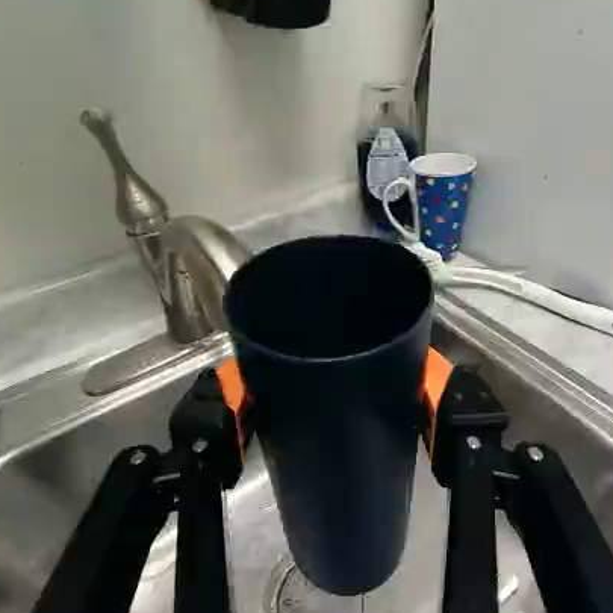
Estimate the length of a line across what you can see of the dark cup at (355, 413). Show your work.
Actual span ~ 16.8 cm
Edge pixels: (314, 238), (393, 571)
Span in pixels = sqrt((393 - 314)**2 + (571 - 238)**2) = 342 px
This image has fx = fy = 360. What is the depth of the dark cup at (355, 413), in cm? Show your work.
Depth = focal length * actual span / span in pixels = 360 * 16.8 / 342 = 17.7 cm
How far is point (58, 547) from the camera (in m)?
0.388
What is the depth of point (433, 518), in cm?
46.2
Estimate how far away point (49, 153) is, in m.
0.379
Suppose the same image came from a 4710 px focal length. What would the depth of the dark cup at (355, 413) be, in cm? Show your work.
Depth = focal length * actual span / span in pixels = 4710 * 16.8 / 342 = 231.4 cm
